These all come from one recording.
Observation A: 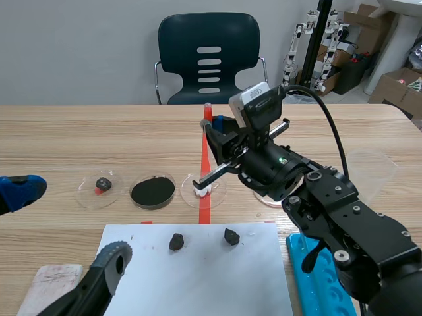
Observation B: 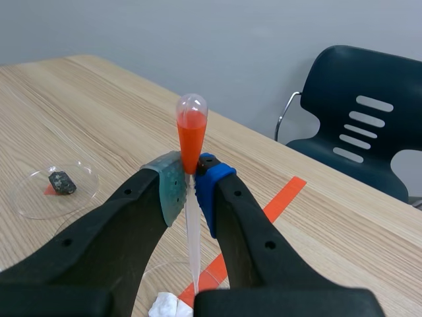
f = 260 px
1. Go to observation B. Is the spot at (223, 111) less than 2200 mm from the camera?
yep
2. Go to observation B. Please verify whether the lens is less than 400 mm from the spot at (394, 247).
yep
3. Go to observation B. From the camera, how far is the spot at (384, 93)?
765 mm
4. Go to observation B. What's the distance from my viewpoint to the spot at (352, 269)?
259 mm
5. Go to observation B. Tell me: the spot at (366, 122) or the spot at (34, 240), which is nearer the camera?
the spot at (34, 240)
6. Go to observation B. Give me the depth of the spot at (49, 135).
390 mm
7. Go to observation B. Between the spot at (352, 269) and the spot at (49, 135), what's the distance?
439 mm
